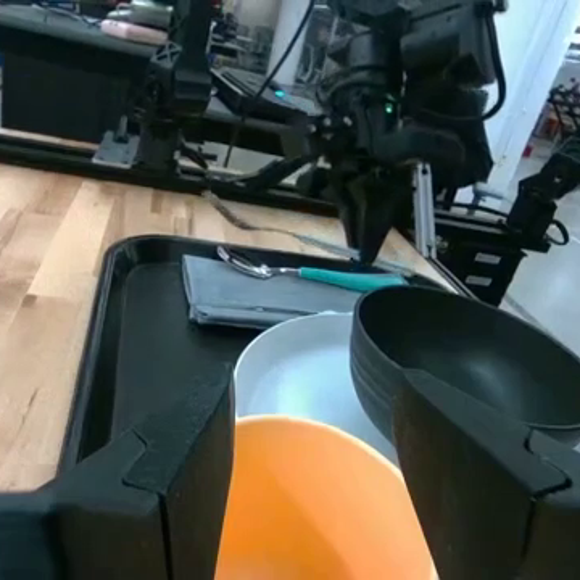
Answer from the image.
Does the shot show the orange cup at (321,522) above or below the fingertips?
below
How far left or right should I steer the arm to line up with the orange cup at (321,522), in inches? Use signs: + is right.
0.5
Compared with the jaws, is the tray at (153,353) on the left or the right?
left
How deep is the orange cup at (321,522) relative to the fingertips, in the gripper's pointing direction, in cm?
7.6
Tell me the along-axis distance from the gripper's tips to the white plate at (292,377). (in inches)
9.3
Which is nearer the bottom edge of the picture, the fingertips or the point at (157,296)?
the fingertips
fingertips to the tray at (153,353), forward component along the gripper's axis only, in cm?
25.3
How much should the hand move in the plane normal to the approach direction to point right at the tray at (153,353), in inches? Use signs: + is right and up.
(-3.7, -4.6)
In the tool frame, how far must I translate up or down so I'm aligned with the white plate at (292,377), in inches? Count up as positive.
-5.1
